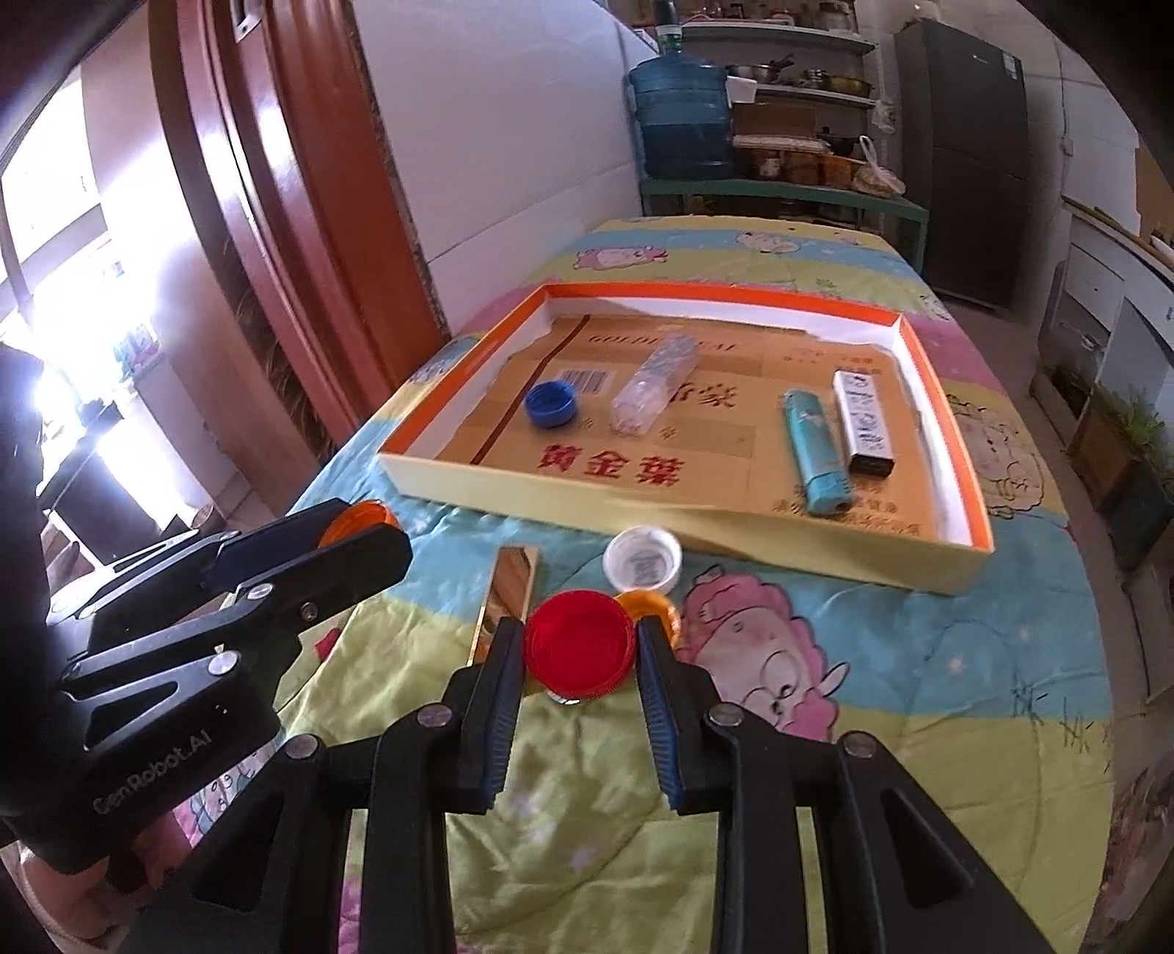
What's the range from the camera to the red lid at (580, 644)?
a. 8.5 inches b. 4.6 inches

b.

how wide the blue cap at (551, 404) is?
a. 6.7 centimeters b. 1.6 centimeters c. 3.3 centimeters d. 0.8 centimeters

c.

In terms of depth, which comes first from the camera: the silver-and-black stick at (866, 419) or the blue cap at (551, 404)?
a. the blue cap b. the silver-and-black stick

b.

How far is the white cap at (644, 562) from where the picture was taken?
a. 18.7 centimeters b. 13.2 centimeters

a.

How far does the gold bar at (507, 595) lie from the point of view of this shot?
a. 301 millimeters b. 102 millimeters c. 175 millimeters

c.

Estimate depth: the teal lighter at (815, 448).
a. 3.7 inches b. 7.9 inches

b.

